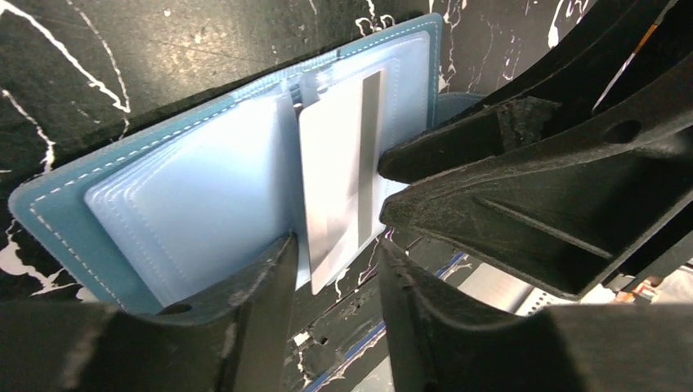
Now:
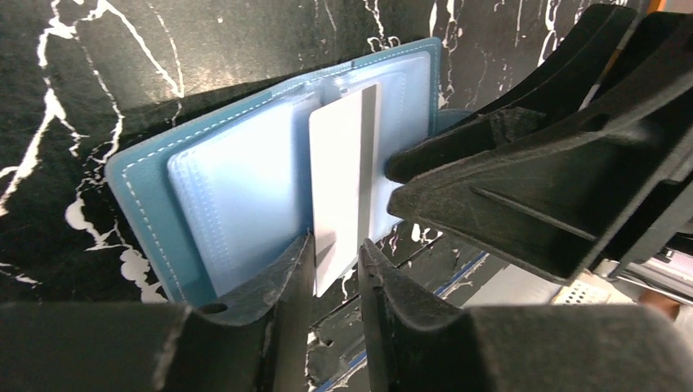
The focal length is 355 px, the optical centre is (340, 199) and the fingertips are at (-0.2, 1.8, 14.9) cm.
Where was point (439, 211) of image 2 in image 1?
[437, 221]
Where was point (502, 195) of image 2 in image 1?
[508, 206]
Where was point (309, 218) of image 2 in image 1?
[297, 219]
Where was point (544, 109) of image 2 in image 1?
[560, 98]
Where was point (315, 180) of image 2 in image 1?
[306, 180]
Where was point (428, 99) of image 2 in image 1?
[427, 85]
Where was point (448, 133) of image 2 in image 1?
[448, 127]
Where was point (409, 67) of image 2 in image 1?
[405, 51]
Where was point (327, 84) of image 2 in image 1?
[306, 81]
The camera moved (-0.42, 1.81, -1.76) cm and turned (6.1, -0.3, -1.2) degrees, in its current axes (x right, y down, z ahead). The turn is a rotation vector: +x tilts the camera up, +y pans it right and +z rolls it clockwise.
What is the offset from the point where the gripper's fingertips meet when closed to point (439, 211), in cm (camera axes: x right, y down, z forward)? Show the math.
Same point in image 1: (437, 221)
Lens distortion: small
Without the rotation = (437, 221) rotated by (-6.1, 0.3, 1.2) degrees = (439, 261)
Shift in y = 261 − 211 = 50 px
Pixels from centre = 261 − 199 = 62 px
Depth = (focal length × move down − pixels from centre × move ahead) ÷ shift = (355 × 1.81 − 62 × (-1.76)) ÷ 50 = (642.55 − (-109.12)) ÷ 50 = 751.67 ÷ 50 = 15.0 cm
Right of the camera = (x − centre x) × depth ÷ focal length = (439 − 340) × 15.0 ÷ 355 = 4.2 cm
Down from the camera = (y − centre y) × depth ÷ focal length = (211 − 199) × 15.0 ÷ 355 = 0.5 cm
From the fingertips = (right, down, depth) − fingertips = (4.2, 0.5, 15.0) − (-0.2, 1.8, 14.9) = (4.4, -1.3, 0.1) cm
Between the fingers? maybe
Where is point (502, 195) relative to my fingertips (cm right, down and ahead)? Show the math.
Same point in image 1: (508, 206)
Lens distortion: small
Without the rotation = (508, 206) rotated by (-6.1, 0.3, 1.2) degrees = (511, 248)
Shift in y = 248 − 195 = 53 px
Pixels from centre = 248 − 199 = 49 px
Depth = (focal length × move down − pixels from centre × move ahead) ÷ shift = (355 × 1.81 − 49 × (-1.76)) ÷ 53 = (642.55 − (-86.24)) ÷ 53 = 728.79 ÷ 53 = 13.8 cm
Right of the camera = (x − centre x) × depth ÷ focal length = (502 − 340) × 13.8 ÷ 355 = 6.3 cm
Down from the camera = (y − centre y) × depth ÷ focal length = (195 − 199) × 13.8 ÷ 355 = -0.2 cm
From the fingertips = (right, down, depth) − fingertips = (6.3, -0.2, 13.8) − (-0.2, 1.8, 14.9) = (6.5, -2.0, -1.1) cm
Between the fingers? no
